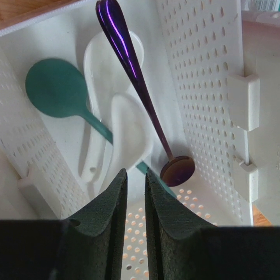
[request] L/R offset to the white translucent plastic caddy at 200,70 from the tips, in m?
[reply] 0.044 m to the right.
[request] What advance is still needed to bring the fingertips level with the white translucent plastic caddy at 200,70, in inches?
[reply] 2.7 in.
